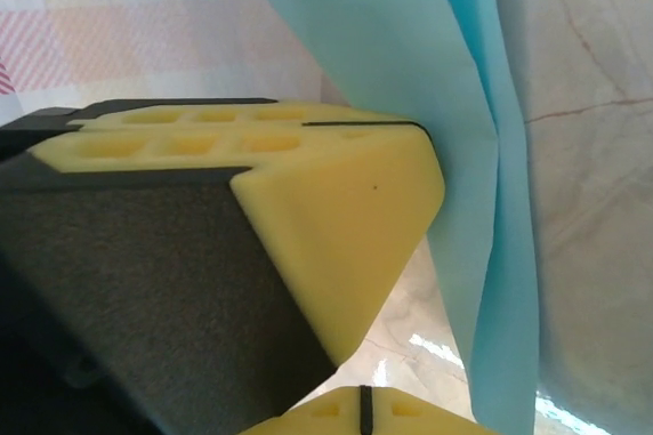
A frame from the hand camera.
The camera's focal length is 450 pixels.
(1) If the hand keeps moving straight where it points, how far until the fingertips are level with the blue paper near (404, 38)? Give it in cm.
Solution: About 1.8 cm.
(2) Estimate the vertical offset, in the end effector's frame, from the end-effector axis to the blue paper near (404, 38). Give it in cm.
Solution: 7.0 cm up.
